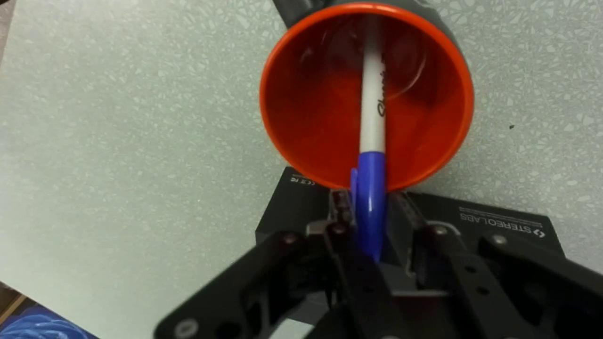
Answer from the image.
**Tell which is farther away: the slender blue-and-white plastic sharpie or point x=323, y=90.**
Point x=323, y=90

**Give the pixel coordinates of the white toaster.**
No white toaster visible

